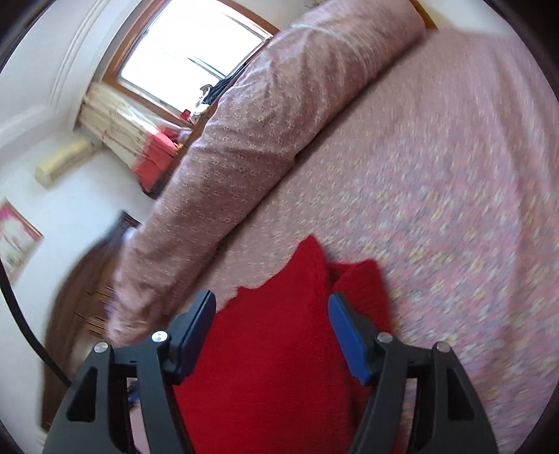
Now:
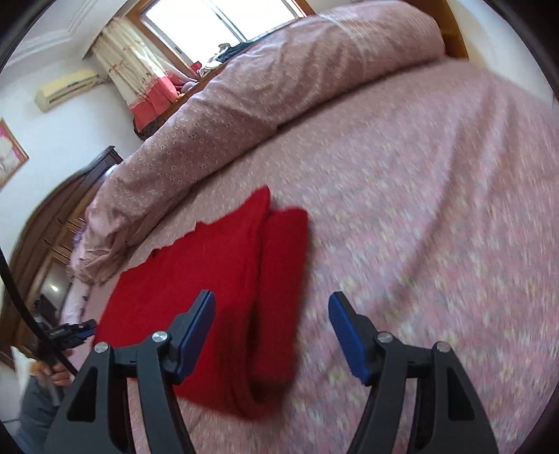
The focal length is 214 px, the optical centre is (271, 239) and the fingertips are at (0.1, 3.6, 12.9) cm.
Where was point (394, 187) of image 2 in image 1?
[462, 201]
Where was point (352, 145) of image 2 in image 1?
[393, 159]
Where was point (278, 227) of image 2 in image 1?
[353, 291]
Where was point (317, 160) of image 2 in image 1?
[359, 186]
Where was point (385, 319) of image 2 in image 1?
[495, 367]
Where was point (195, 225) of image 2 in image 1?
[236, 290]
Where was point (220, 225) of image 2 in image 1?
[270, 288]
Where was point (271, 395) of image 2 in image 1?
out of view
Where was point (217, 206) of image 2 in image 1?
[255, 264]
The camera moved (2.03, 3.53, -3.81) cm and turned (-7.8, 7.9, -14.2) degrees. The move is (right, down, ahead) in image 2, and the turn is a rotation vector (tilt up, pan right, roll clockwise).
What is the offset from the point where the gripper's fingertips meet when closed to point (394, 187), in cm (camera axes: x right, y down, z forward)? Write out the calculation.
In image 1: (462, 201)
Lens distortion: too large to triangulate
Depth ≈ 15.7 cm
Right of the camera ≈ 10.6 cm
Down from the camera ≈ -4.4 cm
Offset = (right, down, depth) − fingertips = (10.6, -4.4, 15.7) − (0.1, 3.6, 12.9) = (10.5, -8.0, 2.8) cm
If I closed now, would that point be between the fingertips? no
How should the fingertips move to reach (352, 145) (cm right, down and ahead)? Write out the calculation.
In image 1: (393, 159)
Lens distortion: too large to triangulate
Depth ≈ 22.1 cm
Right of the camera ≈ 9.6 cm
Down from the camera ≈ -11.0 cm
Offset = (right, down, depth) − fingertips = (9.6, -11.0, 22.1) − (0.1, 3.6, 12.9) = (9.5, -14.6, 9.2) cm
If I closed now, would that point be between the fingertips? no
